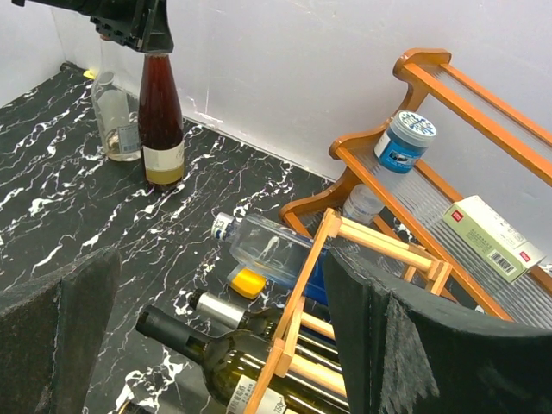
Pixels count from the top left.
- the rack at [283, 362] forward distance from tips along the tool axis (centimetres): 1.3
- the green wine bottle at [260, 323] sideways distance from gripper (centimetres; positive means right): 3.2
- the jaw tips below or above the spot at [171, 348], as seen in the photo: above
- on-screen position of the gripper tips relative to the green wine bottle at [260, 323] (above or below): above
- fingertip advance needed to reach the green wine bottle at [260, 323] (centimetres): 10.3
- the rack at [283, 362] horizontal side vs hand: right
